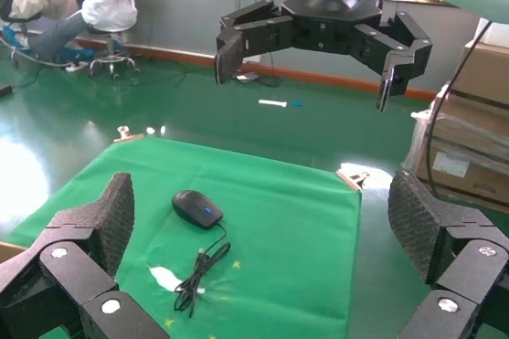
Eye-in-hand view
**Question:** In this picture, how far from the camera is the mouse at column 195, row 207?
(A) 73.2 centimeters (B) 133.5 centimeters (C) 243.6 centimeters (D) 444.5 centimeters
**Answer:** A

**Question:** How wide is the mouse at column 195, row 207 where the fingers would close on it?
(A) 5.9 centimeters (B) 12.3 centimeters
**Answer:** A

